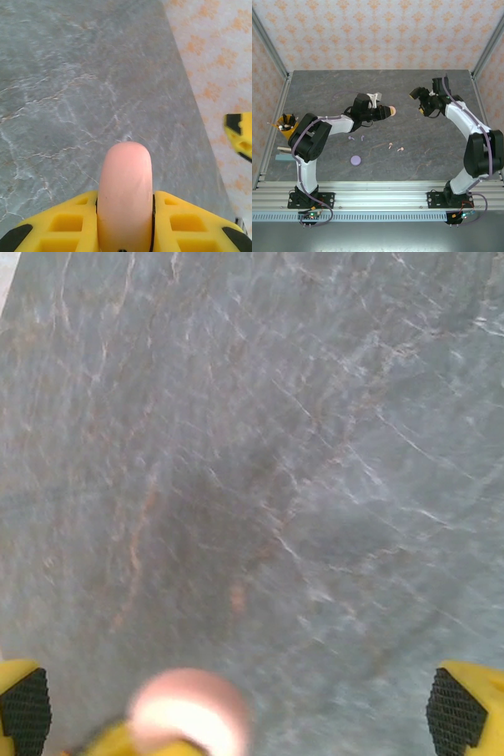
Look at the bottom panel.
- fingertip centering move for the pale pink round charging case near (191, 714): Left: 2 cm, down: 8 cm
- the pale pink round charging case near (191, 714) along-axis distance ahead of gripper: 6 cm
